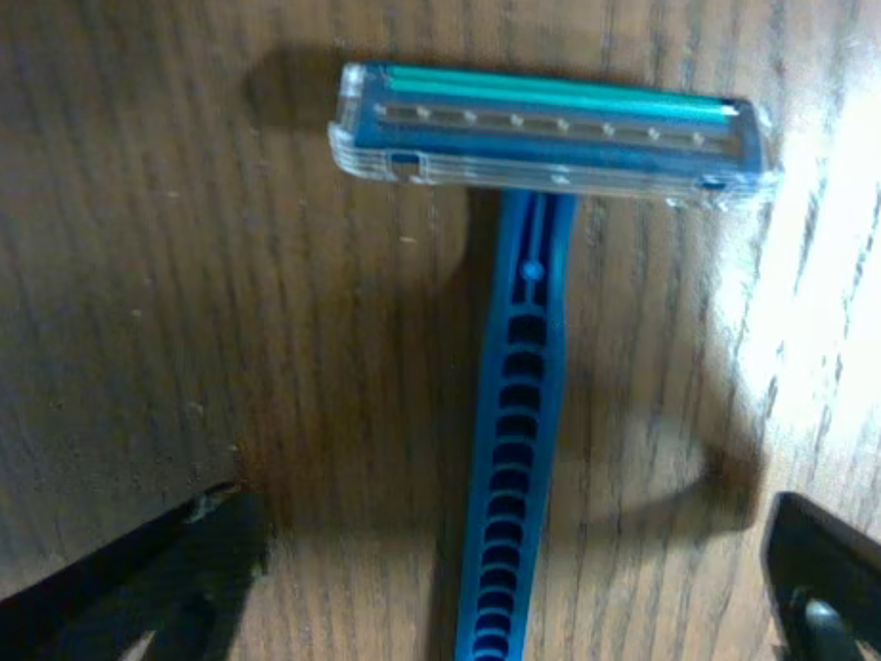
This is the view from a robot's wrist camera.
Relative to the claw's center line in the wrist camera, how far up or down is the blue razor?
up 2.4 in
The blue razor sideways from the fingers: how far?
right 0.2 in
